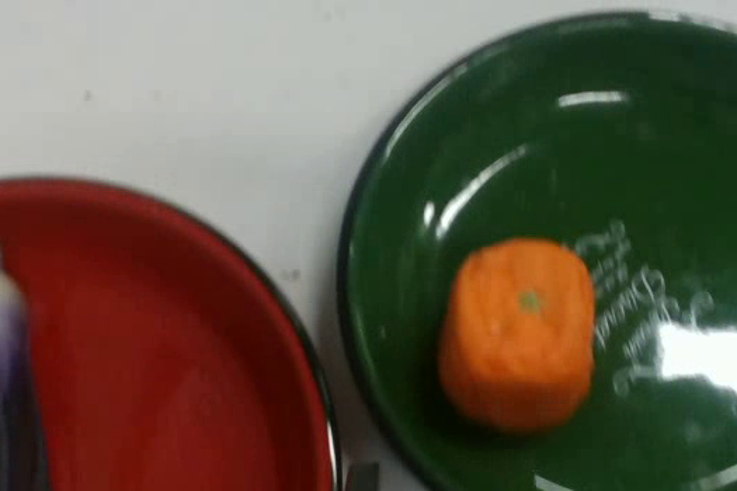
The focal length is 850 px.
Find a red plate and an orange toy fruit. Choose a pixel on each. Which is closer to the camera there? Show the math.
Red plate: pixel (178, 375), depth ≈ 32.3 cm
Orange toy fruit: pixel (515, 340), depth ≈ 28.4 cm
Comparison: 28.4 < 32.3
Closer to the camera: orange toy fruit
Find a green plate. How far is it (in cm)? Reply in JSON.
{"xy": [674, 146], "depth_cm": 35.2}
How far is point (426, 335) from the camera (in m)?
0.325
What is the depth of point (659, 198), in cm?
34.6
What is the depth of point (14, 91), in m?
0.372
